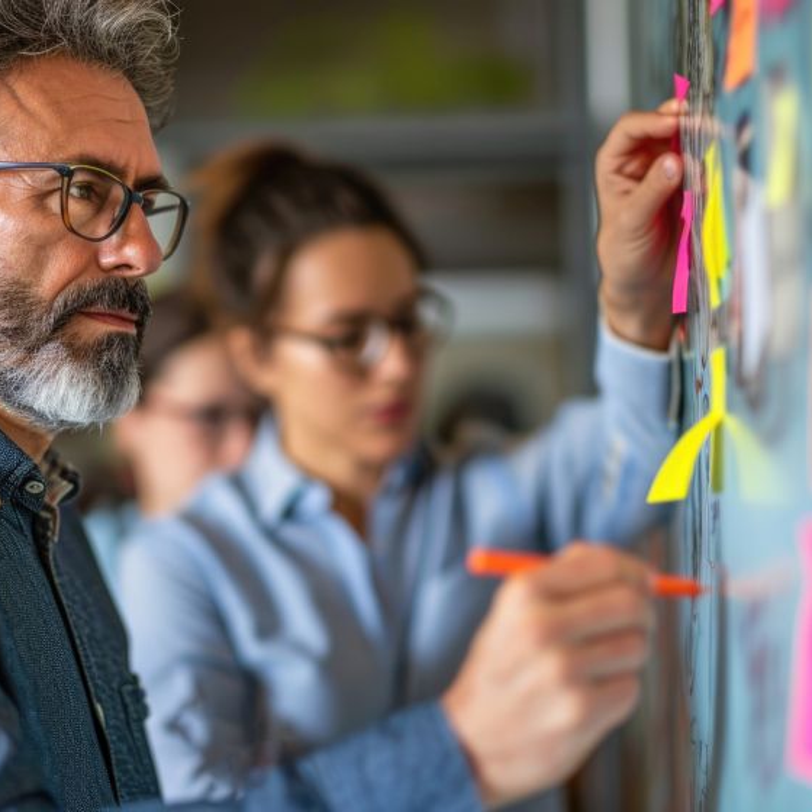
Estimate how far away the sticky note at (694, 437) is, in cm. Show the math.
Edges: (725, 348), (654, 504)
Physical size ≈ 9.6 cm
Size in the image = √((725 - 654)² + (504 - 348)²) = 171 px
Focal length ≈ 1530 px
Distance = focal length · physical size / size in the image = 1530 · 9.6 / 171 = 85.9 cm
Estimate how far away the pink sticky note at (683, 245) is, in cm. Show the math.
Edges: (688, 190), (679, 316)
Physical size ≈ 7.5 cm
Size in the image = √((688 - 679)² + (316 - 190)²) = 126 px
Distance = focal length · physical size / size in the image = 1530 · 7.5 / 126 = 91.1 cm
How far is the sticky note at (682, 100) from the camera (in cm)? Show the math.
Edges: (681, 73), (681, 151)
Physical size ≈ 4.7 cm
Size in the image = 151 - 73 = 78 px
Distance = focal length · physical size / size in the image = 1530 · 4.7 / 78 = 92.2 cm
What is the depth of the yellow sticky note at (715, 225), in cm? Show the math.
Edges: (708, 147), (720, 304)
Physical size ≈ 8.1 cm
Size in the image = √((720 - 708)² + (304 - 147)²) = 157 px
Distance = focal length · physical size / size in the image = 1530 · 8.1 / 157 = 78.9 cm
